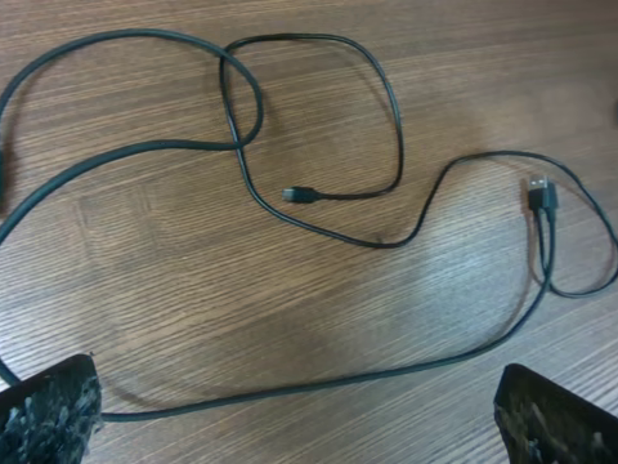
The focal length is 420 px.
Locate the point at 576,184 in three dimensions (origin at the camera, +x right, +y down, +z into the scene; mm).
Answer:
(232, -41, 364)

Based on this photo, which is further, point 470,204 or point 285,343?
point 470,204

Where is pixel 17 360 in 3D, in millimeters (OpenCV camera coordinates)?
(-153, 67, 214)

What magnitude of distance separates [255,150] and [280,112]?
0.035m

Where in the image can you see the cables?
(381, 245)

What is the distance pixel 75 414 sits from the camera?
3.34 inches

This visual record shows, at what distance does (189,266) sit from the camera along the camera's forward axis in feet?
0.826

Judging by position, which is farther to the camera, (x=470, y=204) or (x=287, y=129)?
(x=470, y=204)

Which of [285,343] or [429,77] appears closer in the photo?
[285,343]

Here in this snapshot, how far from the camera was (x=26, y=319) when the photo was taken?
0.220 m

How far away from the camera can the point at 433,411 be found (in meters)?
0.275

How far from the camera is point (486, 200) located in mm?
330

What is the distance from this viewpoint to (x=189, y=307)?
246 millimetres

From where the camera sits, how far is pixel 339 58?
32.2 centimetres

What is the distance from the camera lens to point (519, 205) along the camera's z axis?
339mm

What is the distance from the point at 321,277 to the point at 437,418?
0.120m

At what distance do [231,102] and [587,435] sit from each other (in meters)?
0.269

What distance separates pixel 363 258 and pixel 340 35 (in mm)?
178
